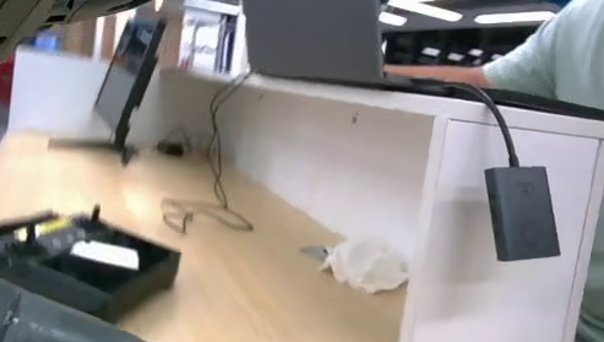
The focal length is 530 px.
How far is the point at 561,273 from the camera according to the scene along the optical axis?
50.8cm

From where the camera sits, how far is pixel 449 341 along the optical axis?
463mm

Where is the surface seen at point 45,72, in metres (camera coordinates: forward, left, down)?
(1.447, 0.706, -0.271)

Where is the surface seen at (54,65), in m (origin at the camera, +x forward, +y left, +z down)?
(1.452, 0.686, -0.293)

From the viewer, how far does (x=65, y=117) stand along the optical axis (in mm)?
1492

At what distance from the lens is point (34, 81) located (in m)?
1.44

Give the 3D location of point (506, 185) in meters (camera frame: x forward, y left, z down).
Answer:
(0.395, -0.154, 0.011)

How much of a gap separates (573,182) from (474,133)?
13.7cm

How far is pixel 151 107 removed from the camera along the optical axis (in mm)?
1675

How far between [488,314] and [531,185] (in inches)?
5.48

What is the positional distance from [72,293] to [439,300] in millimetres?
314

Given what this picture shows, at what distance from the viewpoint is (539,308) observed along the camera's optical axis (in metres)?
0.51

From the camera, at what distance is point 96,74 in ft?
4.92

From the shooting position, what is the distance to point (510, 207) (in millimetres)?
392

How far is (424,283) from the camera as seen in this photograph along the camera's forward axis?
0.44m
